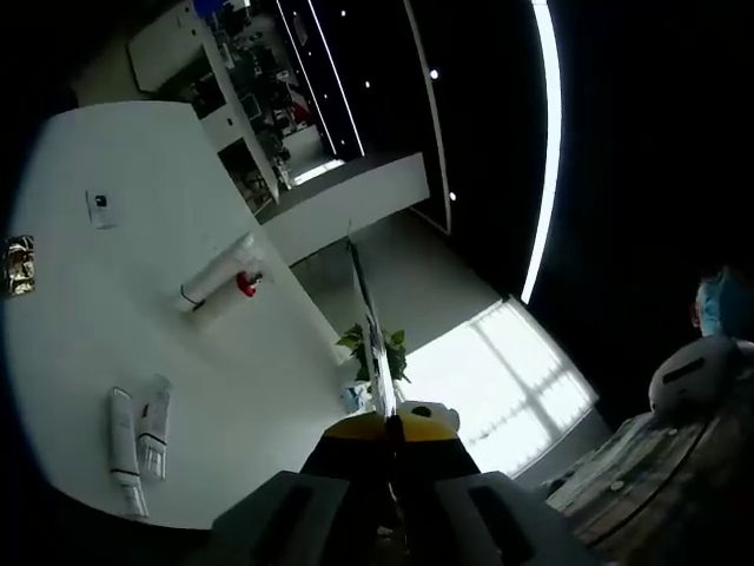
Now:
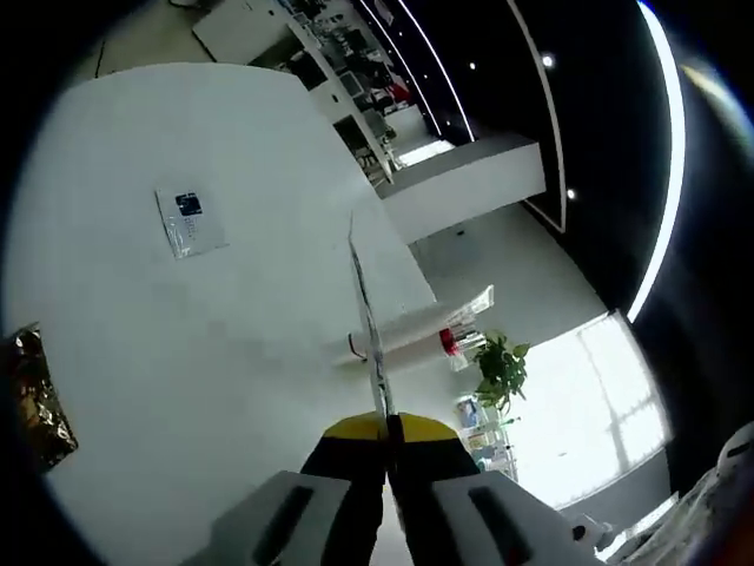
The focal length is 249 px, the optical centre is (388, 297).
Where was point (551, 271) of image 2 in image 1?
[441, 272]
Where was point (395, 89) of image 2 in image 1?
[296, 109]
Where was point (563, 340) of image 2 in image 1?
[458, 332]
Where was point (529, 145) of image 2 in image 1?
[413, 155]
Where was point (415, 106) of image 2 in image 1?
[313, 126]
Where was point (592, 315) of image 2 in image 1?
[486, 305]
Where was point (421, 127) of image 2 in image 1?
[317, 148]
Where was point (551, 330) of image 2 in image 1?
[446, 325]
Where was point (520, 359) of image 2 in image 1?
[399, 346]
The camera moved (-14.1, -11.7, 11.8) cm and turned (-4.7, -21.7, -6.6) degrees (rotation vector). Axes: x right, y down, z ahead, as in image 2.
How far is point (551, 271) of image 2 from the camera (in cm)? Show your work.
Same point in image 1: (441, 272)
Lens distortion: too large to triangulate
Depth ≈ 264.0 cm
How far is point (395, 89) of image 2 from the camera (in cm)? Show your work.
Same point in image 1: (296, 109)
Lens distortion: too large to triangulate
Depth ≈ 415.1 cm
